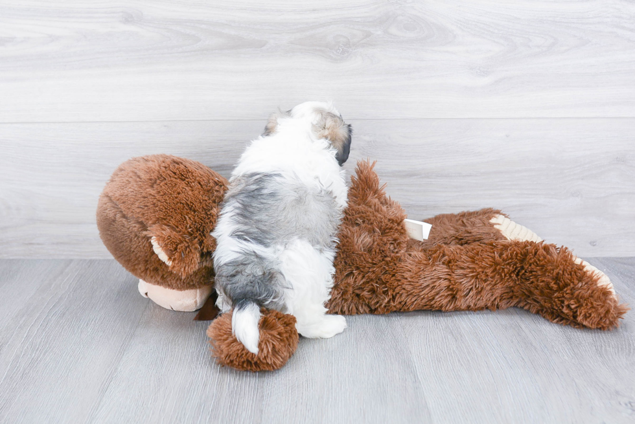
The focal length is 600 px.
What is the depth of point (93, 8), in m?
0.751
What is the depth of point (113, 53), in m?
0.766
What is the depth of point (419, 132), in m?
0.804
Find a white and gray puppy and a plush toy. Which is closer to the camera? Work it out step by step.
White and gray puppy: pixel (284, 224), depth ≈ 62.9 cm
Plush toy: pixel (365, 259), depth ≈ 70.0 cm
Depths: 62.9 < 70.0
Closer to the camera: white and gray puppy
